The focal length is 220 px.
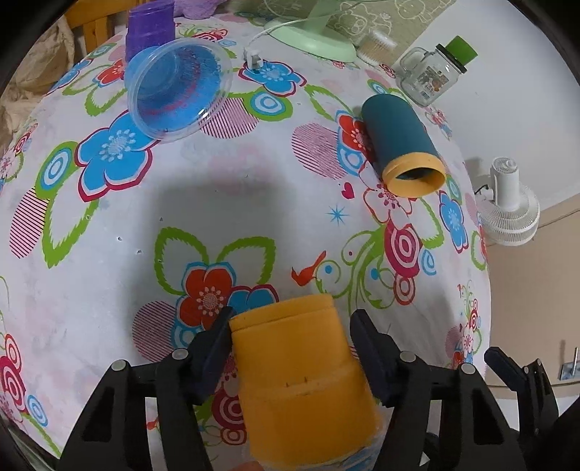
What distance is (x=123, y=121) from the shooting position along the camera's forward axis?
0.12m

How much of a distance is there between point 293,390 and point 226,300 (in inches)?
2.66

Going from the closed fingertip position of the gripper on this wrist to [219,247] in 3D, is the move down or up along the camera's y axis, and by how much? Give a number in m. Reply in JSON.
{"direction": "up", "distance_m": 0.038}

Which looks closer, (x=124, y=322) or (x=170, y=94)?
(x=124, y=322)

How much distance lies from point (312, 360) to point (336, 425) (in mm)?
32

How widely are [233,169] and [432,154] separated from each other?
0.543 ft

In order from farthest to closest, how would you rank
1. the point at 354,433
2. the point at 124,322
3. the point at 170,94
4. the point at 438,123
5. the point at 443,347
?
the point at 438,123
the point at 443,347
the point at 170,94
the point at 124,322
the point at 354,433

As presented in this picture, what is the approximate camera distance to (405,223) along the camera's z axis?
0.19 meters

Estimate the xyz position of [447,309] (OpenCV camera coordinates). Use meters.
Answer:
(0.168, 0.061, 0.193)

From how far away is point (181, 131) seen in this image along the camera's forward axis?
13.9cm

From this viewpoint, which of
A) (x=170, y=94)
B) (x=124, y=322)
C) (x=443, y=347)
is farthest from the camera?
(x=443, y=347)

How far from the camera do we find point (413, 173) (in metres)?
0.20

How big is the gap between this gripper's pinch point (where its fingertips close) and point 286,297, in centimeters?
1.1

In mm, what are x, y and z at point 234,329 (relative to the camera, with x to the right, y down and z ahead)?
(-26, 35, 96)

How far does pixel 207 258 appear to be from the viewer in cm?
12.8

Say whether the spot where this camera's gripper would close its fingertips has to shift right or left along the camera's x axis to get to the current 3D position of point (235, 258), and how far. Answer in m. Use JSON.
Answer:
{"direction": "left", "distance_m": 0.035}

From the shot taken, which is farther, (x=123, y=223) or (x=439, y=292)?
(x=439, y=292)

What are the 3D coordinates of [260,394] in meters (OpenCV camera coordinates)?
(-0.014, 0.060, 0.081)

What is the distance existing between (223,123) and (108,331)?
17.4 centimetres

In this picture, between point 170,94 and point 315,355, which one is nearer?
point 315,355

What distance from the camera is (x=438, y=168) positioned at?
155 millimetres

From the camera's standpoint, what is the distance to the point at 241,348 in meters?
0.09

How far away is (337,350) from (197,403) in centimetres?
6.2

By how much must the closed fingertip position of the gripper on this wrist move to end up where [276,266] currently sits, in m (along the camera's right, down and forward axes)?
(-0.010, -0.027, 0.011)

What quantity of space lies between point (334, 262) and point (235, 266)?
2.71 inches

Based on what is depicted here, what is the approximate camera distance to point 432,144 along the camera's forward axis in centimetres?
16.6

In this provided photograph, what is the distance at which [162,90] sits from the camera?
0.441 ft
